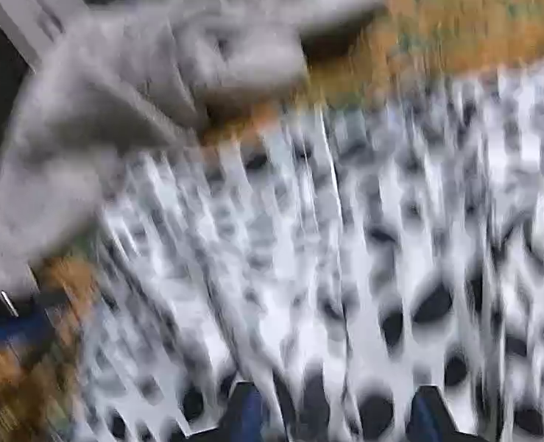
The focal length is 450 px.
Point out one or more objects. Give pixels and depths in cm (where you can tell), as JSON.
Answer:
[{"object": "spotted garment", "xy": [472, 263]}, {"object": "sweater", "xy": [149, 87], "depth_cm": 31.7}]

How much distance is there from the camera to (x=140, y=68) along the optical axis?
1.036ft

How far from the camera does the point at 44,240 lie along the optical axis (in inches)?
12.61

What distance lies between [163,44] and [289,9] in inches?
3.82

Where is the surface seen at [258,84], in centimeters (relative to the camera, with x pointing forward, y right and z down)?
(30.8, -1.1, -9.6)

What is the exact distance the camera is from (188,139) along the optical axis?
32.8cm

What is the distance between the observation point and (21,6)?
199.7 centimetres

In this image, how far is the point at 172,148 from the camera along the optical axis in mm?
325

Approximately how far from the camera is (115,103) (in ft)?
1.03

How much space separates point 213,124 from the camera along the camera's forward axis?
1.085ft

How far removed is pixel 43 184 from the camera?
1.086 ft

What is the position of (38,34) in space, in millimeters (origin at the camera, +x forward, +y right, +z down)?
(2132, -1317, -1058)
